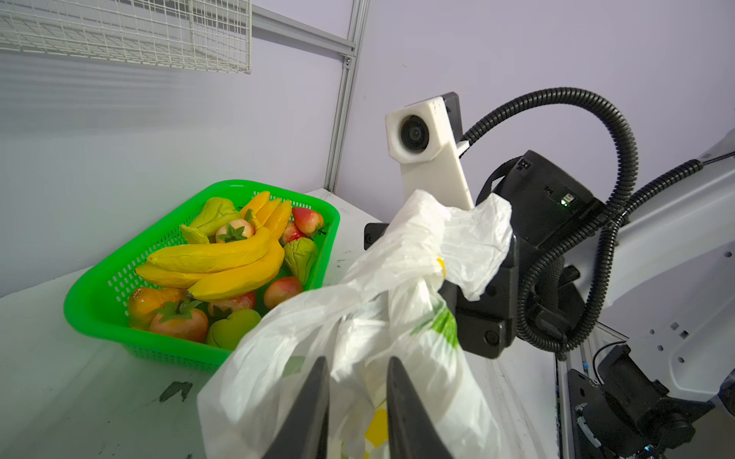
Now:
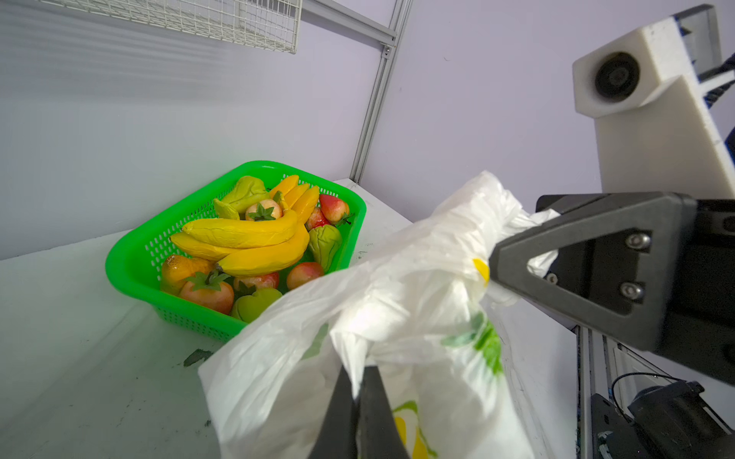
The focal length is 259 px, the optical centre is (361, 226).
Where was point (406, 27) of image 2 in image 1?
[364, 37]
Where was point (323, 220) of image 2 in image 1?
[298, 234]
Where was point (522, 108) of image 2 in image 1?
[479, 106]
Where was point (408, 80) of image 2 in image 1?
[371, 88]
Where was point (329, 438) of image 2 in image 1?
on the gripper
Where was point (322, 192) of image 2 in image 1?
[294, 205]
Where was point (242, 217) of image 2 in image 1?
[212, 240]
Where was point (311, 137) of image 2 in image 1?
[280, 152]
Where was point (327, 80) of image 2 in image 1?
[290, 94]
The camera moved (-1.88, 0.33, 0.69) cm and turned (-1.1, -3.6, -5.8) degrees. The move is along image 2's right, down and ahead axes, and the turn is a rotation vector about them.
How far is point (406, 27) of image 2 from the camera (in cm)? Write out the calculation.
Match in image 1: (364, 37)
Lens distortion: small, but non-square pixels can throw off triangulation
Depth by eye ≈ 68.7 cm
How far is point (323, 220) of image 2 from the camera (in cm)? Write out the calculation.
Match in image 1: (298, 234)
Lens distortion: small
With the camera's turn undone = (298, 234) rotated by (1.1, 3.6, 5.8) degrees = (315, 223)
Disparity in x = 315 − 323 = -8 px, too small to triangulate
Depth by eye ≈ 53.6 cm
